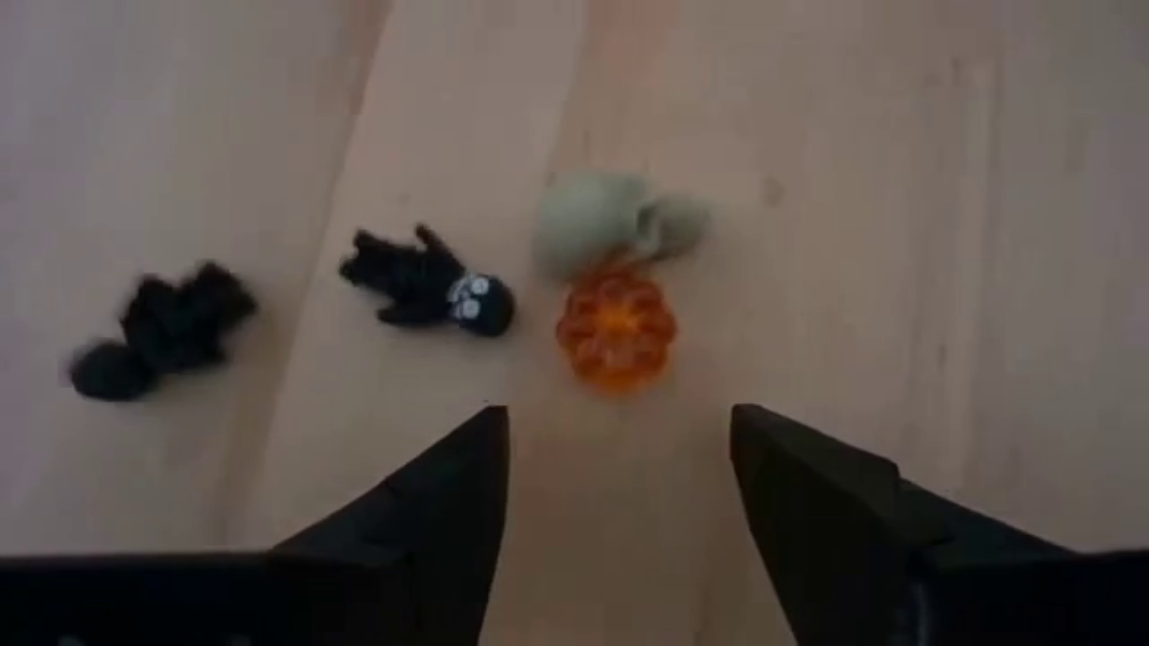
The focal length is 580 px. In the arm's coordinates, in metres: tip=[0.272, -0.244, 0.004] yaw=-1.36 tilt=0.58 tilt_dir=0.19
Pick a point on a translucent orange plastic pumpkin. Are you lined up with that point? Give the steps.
Translucent orange plastic pumpkin: at (616, 331)
Spot straight below the gripper: (625, 434)
Offset right in the image ≈ -0.003 m
Offset up in the image ≈ 0.020 m
Image right, in the arm's axes = (cos(yaw), sin(yaw)) = (cos(-1.36), sin(-1.36)) = (0.209, -0.978)
Image up, in the arm's axes = (-sin(yaw), cos(yaw)) = (0.978, 0.209)
Move = offset right × image right + offset up × image up = -0.003 × (0.209, -0.978) + 0.020 × (0.978, 0.209) = (0.019, 0.007) m
New position = tip + move = (0.272, -0.244) + (0.019, 0.007) = (0.291, -0.237) m
Distance to move = √(0.019² + 0.007²) = 0.02025 m
Lined up (within 0.02 m)? 0.02025 ≥ 0.02, so no
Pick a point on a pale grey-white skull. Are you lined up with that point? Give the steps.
Pale grey-white skull: at (611, 219)
Spot straight below the gripper: (625, 434)
Offset right in the image ≈ -0.005 m
Offset up in the image ≈ 0.040 m
Image right, in the arm's axes = (cos(yaw), sin(yaw)) = (cos(-1.36), sin(-1.36)) = (0.209, -0.978)
Image up, in the arm's axes = (-sin(yaw), cos(yaw)) = (0.978, 0.209)
Move = offset right × image right + offset up × image up = -0.005 × (0.209, -0.978) + 0.040 × (0.978, 0.209) = (0.038, 0.013) m
New position = tip + move = (0.272, -0.244) + (0.038, 0.013) = (0.310, -0.231) m
Distance to move = √(0.038² + 0.013²) = 0.040 m
Lined up (within 0.02 m)? 0.040 ≥ 0.02, so no
